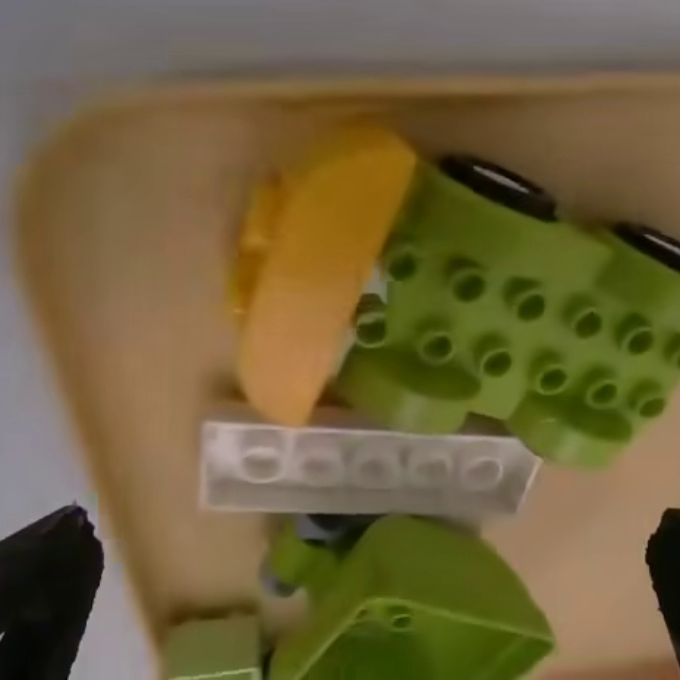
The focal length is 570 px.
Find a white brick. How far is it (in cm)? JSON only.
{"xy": [364, 468], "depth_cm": 16.3}
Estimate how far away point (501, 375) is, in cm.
13.8
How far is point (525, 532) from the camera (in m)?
0.212
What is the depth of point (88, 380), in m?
0.152
